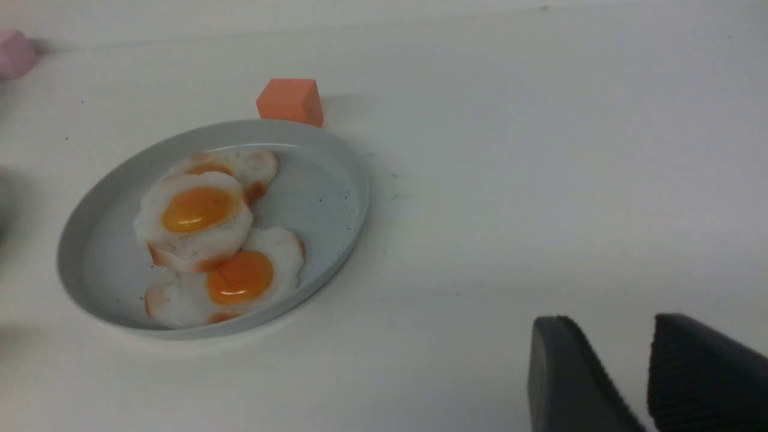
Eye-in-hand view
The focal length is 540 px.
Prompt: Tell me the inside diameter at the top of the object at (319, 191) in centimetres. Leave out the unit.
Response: 17

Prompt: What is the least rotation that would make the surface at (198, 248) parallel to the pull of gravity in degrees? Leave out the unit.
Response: 85

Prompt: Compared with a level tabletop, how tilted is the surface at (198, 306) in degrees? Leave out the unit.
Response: 5

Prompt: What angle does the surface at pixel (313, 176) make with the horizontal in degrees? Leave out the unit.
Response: 1

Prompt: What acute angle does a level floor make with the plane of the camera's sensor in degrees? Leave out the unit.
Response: 47

